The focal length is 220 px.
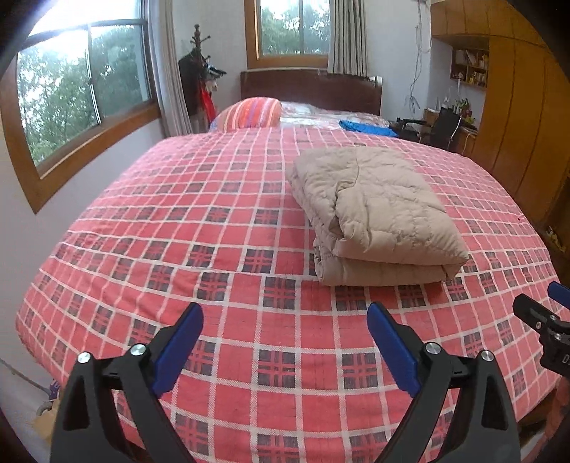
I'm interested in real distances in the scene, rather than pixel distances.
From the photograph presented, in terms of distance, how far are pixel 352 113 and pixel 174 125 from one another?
1.949 metres

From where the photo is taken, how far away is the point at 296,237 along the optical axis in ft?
1.104

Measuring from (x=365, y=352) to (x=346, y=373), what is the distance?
32 millimetres

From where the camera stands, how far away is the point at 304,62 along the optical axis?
196.7 centimetres

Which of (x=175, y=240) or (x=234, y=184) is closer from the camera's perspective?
(x=175, y=240)

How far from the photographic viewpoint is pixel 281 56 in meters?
1.934

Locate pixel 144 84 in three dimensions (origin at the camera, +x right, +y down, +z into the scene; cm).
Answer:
(-125.1, -141.2, 126.5)

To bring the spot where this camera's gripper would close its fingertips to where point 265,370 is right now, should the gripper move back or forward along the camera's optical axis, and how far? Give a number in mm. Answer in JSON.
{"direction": "forward", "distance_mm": 71}

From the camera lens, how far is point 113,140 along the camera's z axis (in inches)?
40.91

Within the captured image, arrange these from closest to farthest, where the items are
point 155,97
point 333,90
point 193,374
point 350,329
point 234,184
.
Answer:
point 193,374 → point 350,329 → point 234,184 → point 155,97 → point 333,90

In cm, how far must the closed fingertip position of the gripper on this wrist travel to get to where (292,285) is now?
14.8

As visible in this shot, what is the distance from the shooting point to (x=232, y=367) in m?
0.202

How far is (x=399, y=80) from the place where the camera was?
1.916 meters

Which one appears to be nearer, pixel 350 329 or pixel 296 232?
pixel 350 329

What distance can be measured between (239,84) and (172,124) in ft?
3.953

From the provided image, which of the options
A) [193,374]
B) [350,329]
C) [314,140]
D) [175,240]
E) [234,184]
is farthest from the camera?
[314,140]

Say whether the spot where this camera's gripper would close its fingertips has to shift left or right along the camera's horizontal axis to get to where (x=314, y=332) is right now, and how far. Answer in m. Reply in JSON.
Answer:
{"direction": "right", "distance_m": 0.034}

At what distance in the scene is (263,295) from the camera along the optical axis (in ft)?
0.876

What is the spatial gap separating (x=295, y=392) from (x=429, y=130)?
9.373ft

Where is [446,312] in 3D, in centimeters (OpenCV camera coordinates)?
(20.6, 8.9, 21.4)

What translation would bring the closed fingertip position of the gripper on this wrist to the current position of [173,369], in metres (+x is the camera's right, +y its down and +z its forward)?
(-0.044, 0.016, -0.062)

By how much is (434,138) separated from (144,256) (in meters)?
2.627

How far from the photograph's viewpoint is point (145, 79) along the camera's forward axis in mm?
1248

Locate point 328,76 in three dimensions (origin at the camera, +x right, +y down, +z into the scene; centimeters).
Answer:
(52.6, -197.5, 201.7)

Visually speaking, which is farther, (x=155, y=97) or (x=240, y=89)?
(x=240, y=89)

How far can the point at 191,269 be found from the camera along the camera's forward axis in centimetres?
28.3

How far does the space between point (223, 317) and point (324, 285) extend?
128mm
